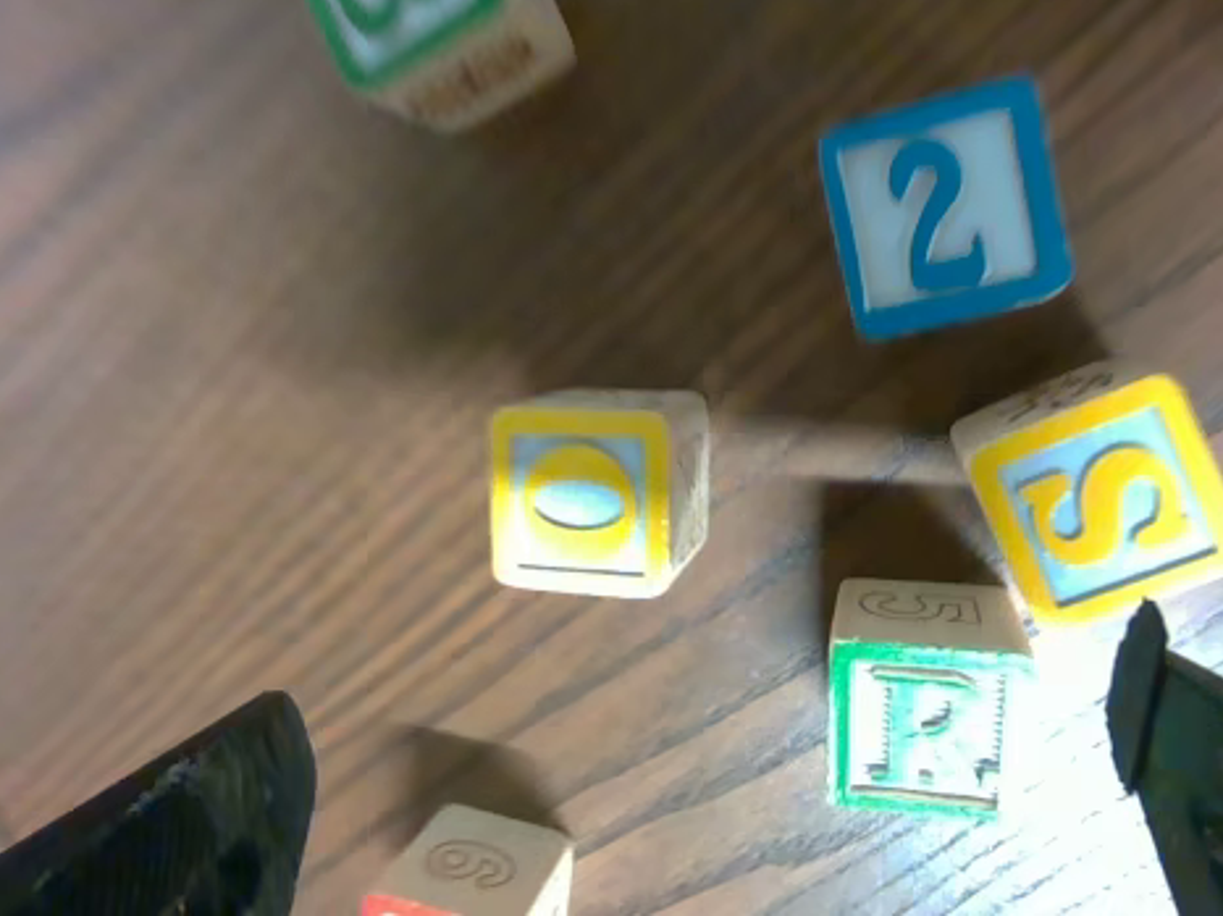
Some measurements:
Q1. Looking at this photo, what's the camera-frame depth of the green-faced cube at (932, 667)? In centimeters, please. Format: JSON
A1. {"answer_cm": 12.6}

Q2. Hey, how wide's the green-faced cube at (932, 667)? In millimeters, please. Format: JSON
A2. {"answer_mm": 27}

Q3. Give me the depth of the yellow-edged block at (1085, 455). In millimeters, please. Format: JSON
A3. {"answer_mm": 117}

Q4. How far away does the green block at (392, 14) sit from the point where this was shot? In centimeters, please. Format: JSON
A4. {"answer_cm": 13.0}

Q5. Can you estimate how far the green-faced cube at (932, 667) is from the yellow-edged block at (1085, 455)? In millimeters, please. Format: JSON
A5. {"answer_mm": 38}

